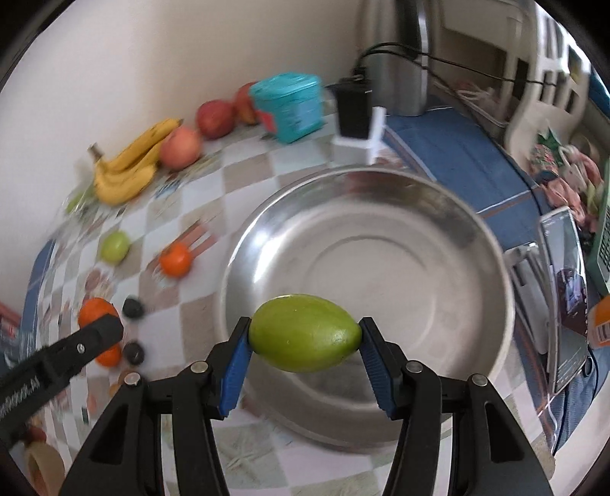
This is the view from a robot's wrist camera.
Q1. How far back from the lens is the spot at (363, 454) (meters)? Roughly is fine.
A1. It's roughly 0.12 m from the lens.

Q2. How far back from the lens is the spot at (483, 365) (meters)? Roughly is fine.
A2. It's roughly 0.12 m from the lens.

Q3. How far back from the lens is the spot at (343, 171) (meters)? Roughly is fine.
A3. It's roughly 0.21 m from the lens.

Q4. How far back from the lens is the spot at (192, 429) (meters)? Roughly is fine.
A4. It's roughly 0.05 m from the lens.

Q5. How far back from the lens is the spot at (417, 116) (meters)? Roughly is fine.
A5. It's roughly 0.30 m from the lens.

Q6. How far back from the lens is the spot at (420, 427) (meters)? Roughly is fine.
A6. It's roughly 0.05 m from the lens.

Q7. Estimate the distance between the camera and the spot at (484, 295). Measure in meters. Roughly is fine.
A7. Looks like 0.15 m.

